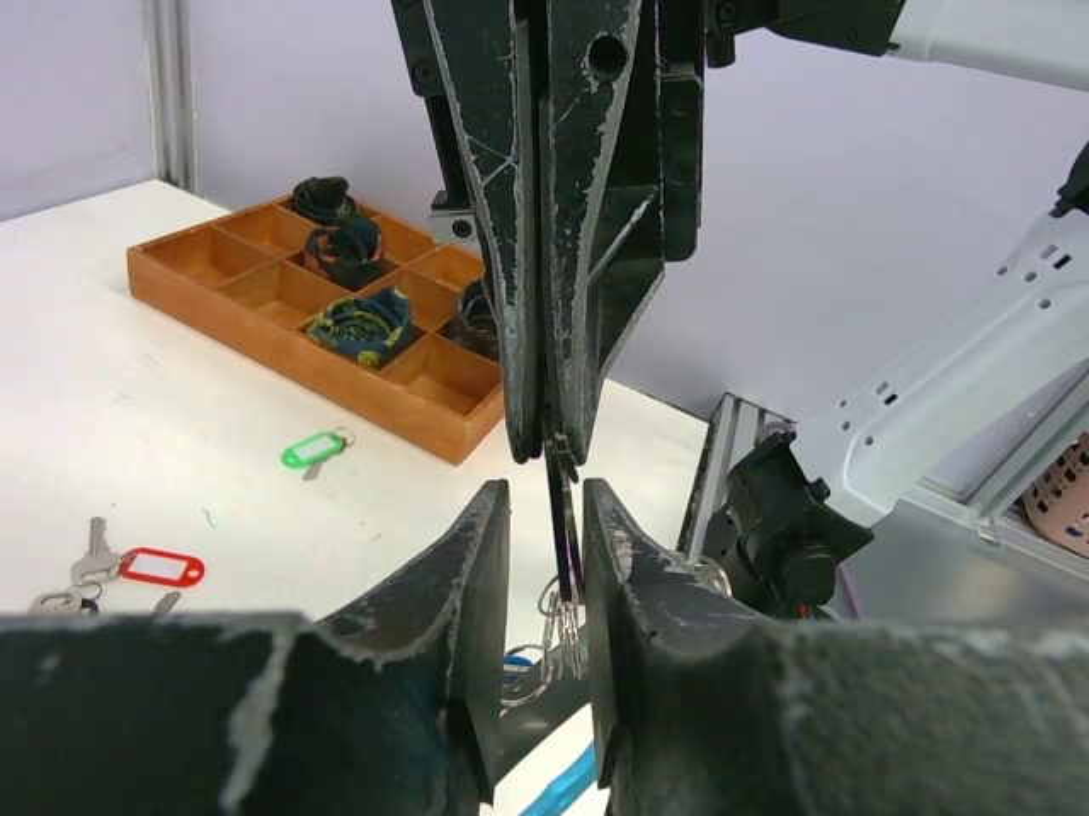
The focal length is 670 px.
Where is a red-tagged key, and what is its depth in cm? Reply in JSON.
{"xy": [148, 565], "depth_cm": 40.5}
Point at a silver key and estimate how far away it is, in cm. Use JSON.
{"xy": [99, 565], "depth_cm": 39.5}
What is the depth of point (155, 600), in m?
0.390
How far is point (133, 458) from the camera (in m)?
0.465
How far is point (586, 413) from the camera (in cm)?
13.9
